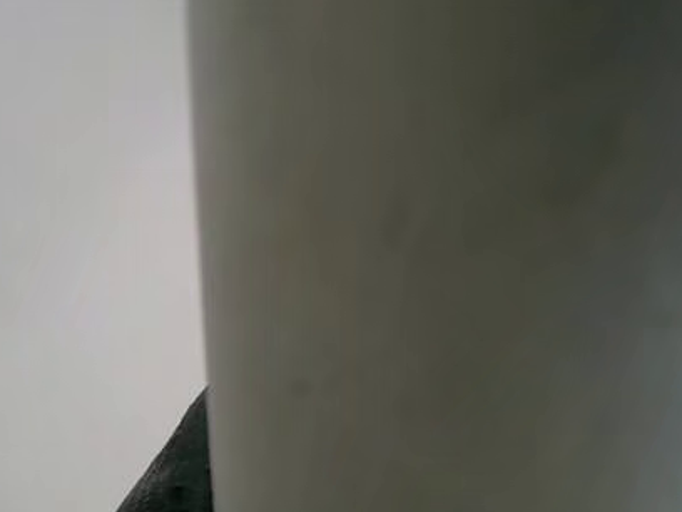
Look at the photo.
1. How far into the scene is pixel <549, 400>, counting from the camera? (Unit: inches) Tell me briefly.
Roughly 2.2 inches from the viewpoint.
2. How far into the scene is pixel <433, 444>, counting from the camera? (Unit: inches) Tell me briefly.
Roughly 2.2 inches from the viewpoint.
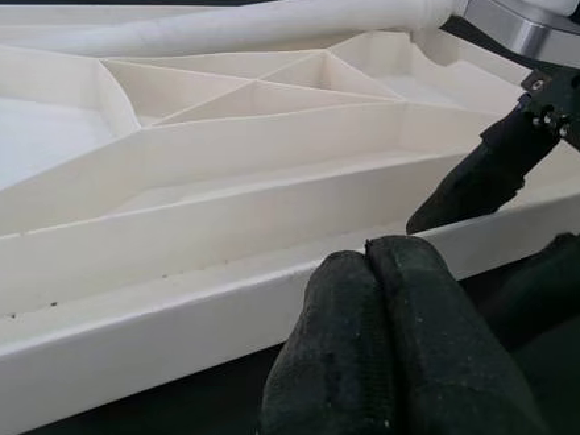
3. How far into the scene is pixel <75, 386>, counting from the camera? (Unit: inches) Tell me briefly.
Roughly 6.1 inches from the viewpoint.
4. How far into the scene is pixel <90, 396>, counting from the camera? (Unit: inches) Tell me briefly.
Roughly 6.3 inches from the viewpoint.
